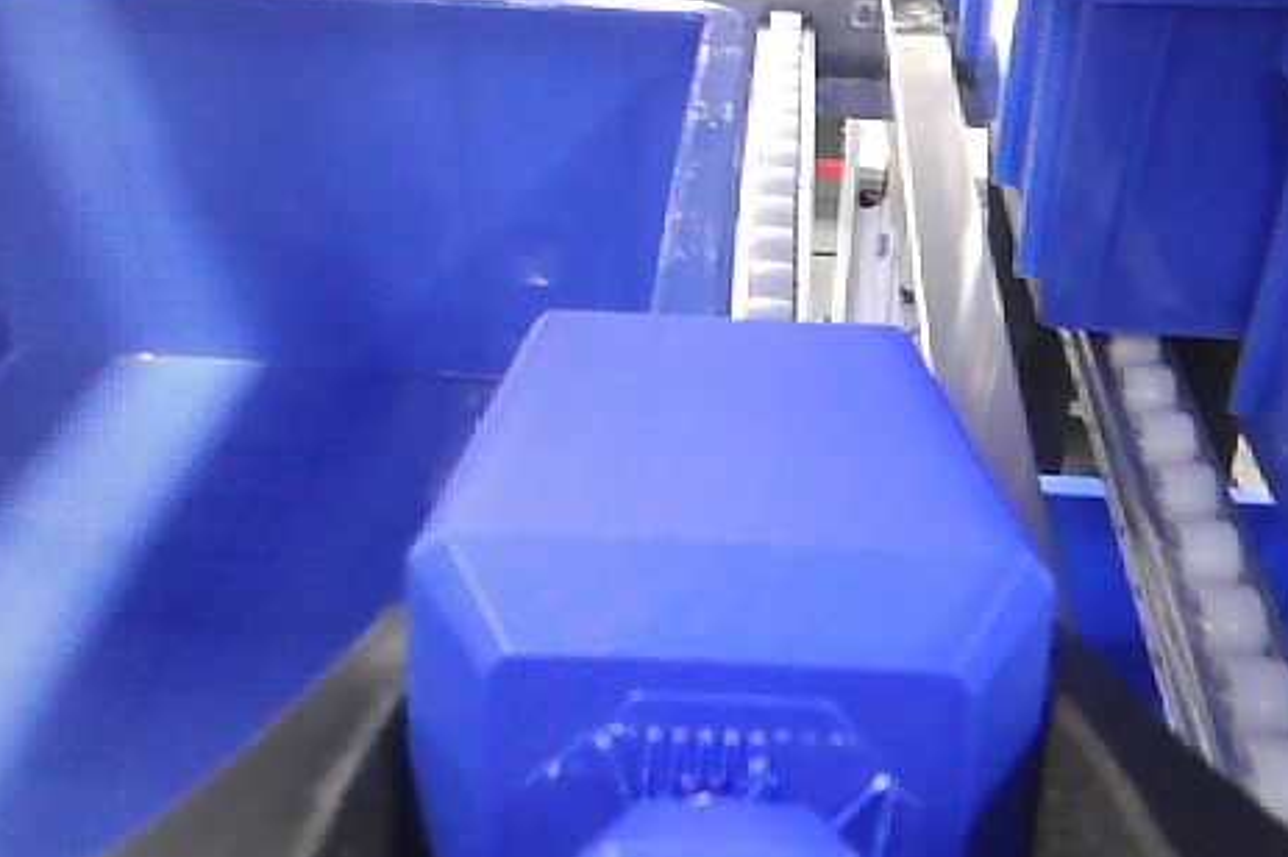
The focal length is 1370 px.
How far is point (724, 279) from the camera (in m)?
0.36
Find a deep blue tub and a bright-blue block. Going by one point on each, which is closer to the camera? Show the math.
Deep blue tub: at (257, 159), depth ≈ 55.2 cm
Bright-blue block: at (727, 580), depth ≈ 8.8 cm
Comparison: 8.8 < 55.2
Answer: bright-blue block
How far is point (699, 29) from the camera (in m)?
0.52
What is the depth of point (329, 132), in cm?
54.4
